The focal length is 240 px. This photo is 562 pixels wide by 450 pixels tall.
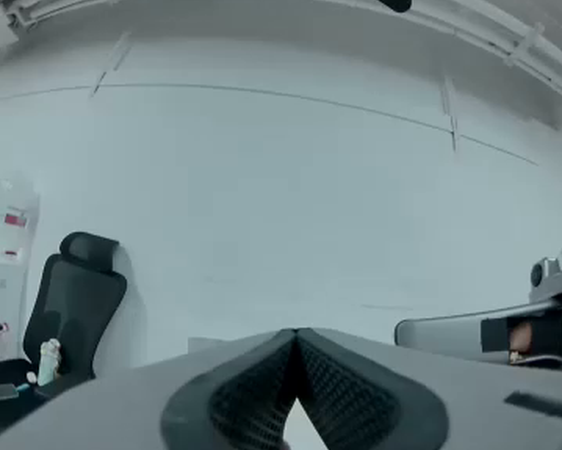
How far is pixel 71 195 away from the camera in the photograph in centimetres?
117.6

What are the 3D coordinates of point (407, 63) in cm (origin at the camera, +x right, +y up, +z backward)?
(94.7, 120.7, -141.2)

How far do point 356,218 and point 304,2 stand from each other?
1.946 meters

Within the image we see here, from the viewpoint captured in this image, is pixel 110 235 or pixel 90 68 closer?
pixel 110 235

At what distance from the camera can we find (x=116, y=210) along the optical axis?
1158mm

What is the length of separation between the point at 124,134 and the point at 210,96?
58.9 cm

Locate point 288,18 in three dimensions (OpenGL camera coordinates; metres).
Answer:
(0.050, 1.648, -1.502)

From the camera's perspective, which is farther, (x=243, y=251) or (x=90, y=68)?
(x=90, y=68)

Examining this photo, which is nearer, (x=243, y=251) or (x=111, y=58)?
(x=243, y=251)

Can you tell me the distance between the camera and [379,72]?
1380 mm

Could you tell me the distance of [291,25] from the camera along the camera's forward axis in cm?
147.7

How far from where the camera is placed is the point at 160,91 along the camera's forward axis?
1330 millimetres

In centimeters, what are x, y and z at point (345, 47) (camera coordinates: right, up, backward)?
(46.1, 128.9, -142.6)

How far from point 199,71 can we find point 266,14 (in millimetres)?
809

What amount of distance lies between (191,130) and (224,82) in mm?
405

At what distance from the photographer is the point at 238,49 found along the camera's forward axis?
4.625ft

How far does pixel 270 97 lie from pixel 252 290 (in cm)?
110.1

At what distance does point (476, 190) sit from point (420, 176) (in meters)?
0.426

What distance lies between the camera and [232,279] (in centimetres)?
109.1

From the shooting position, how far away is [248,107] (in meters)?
1.299

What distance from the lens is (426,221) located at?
1158 mm
